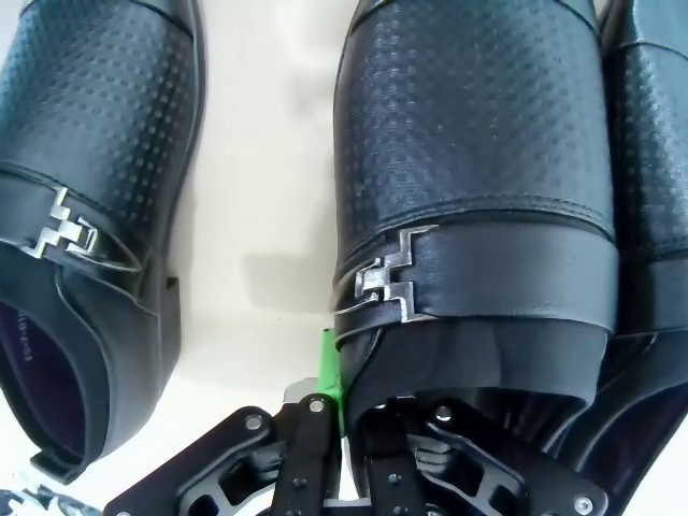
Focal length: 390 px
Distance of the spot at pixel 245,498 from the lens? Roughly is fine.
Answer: 91 mm
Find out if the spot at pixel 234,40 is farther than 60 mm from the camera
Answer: yes
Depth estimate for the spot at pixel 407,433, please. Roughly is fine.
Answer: 94 mm
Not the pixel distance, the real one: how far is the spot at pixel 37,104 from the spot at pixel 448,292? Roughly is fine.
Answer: 139 mm
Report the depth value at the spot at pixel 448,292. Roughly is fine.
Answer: 88 mm
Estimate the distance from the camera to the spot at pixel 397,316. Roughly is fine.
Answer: 93 mm
